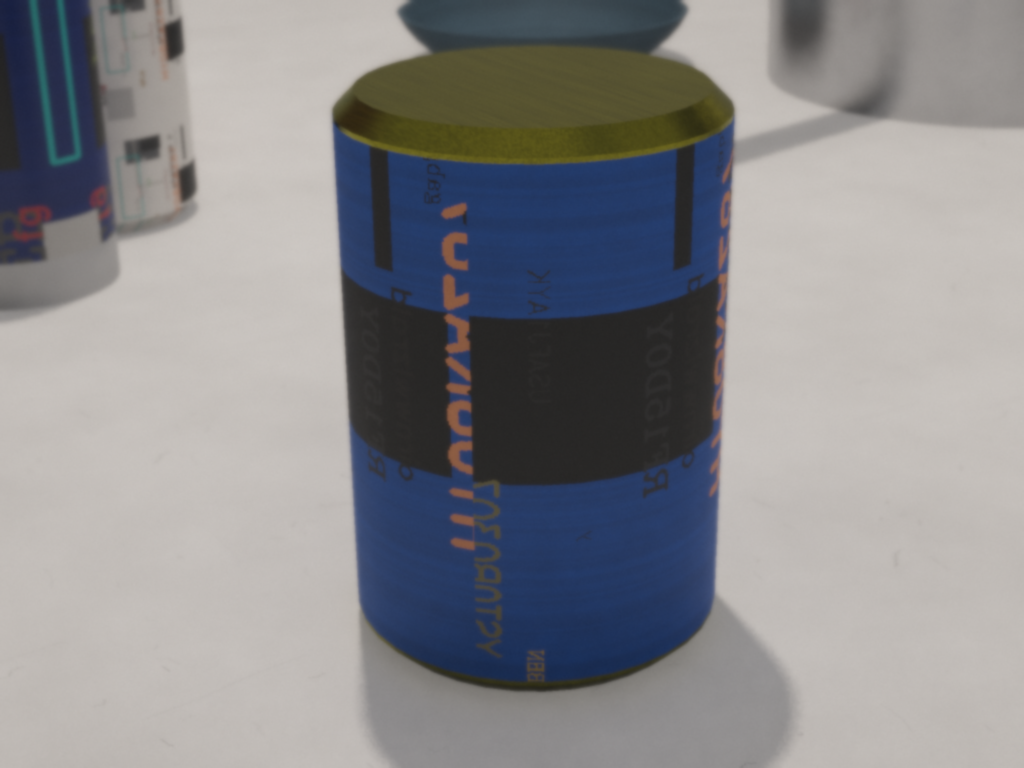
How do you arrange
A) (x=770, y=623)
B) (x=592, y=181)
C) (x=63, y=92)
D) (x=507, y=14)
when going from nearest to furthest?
(x=592, y=181) → (x=770, y=623) → (x=63, y=92) → (x=507, y=14)

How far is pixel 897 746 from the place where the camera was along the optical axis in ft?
0.975

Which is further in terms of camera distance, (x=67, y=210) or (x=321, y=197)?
(x=321, y=197)

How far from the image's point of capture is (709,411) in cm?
30.8

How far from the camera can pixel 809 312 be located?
499 mm

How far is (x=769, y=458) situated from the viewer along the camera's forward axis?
0.407 metres

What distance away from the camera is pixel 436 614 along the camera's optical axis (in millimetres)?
309

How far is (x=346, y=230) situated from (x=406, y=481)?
0.047 meters

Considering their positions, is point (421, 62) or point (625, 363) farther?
point (421, 62)

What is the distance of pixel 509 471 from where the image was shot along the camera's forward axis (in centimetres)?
29.1

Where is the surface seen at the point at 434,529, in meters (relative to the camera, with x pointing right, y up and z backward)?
(-0.014, -0.027, -0.302)

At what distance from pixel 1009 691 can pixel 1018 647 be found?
1.6 centimetres

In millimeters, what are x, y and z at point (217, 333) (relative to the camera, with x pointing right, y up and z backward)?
(-88, 15, -489)

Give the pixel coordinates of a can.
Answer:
[535,356]

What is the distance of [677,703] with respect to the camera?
31.0cm

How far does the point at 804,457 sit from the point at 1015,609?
0.079 metres

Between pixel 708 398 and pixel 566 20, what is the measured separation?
584mm

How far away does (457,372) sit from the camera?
0.287 metres
